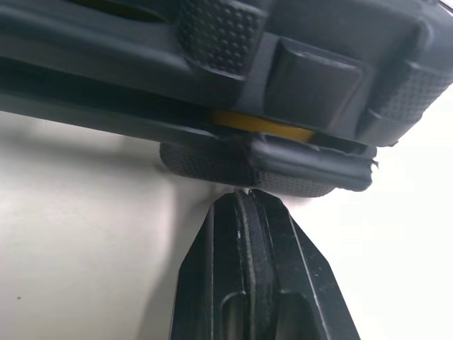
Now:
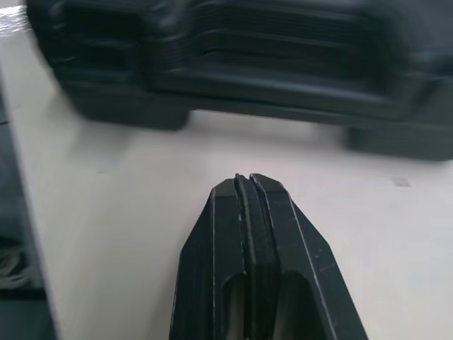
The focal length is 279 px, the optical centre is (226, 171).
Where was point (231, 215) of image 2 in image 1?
on the gripper
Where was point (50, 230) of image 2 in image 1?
out of view
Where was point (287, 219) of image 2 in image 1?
on the gripper
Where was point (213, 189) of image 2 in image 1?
on the gripper
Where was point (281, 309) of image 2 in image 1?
on the gripper
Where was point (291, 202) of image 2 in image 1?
on the gripper
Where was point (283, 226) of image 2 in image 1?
on the gripper
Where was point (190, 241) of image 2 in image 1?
on the gripper
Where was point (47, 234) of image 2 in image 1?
out of view
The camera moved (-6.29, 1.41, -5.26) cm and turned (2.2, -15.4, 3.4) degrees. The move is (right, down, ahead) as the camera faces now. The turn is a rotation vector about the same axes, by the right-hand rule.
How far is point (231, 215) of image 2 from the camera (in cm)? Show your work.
Same point in image 1: it moves with the camera, so can't triangulate
Depth by eye ≈ 6.7 cm
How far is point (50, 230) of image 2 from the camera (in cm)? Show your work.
Same point in image 1: out of view, so can't triangulate
Depth by eye ≈ 11.0 cm
